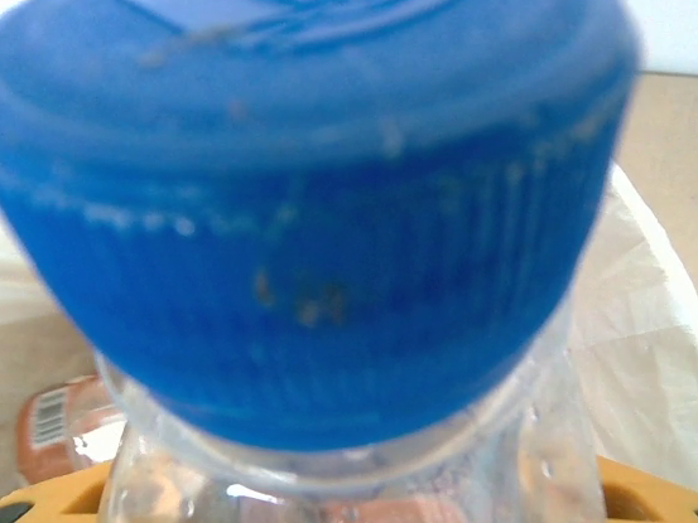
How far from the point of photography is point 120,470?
7.3 centimetres

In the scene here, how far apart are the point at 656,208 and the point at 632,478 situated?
41.2 centimetres

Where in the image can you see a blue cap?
[297,185]

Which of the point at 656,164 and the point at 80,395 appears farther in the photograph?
the point at 656,164

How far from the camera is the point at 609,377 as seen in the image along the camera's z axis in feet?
0.369

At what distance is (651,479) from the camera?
68 mm

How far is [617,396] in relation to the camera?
110 millimetres

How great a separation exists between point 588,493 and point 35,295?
0.240 metres

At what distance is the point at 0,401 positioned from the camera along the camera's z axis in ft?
0.770

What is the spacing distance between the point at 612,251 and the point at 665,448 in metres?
0.040

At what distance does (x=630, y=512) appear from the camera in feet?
0.203

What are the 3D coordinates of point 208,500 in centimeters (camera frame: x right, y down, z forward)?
(-1.9, 3.3, 6.7)

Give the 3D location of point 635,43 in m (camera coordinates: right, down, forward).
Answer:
(0.245, -0.187, 0.421)

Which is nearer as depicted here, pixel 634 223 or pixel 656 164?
pixel 634 223

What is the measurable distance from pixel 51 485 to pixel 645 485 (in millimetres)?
82

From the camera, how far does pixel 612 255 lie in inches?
4.08

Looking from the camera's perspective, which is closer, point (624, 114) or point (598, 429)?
point (598, 429)

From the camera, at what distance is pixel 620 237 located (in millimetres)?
101
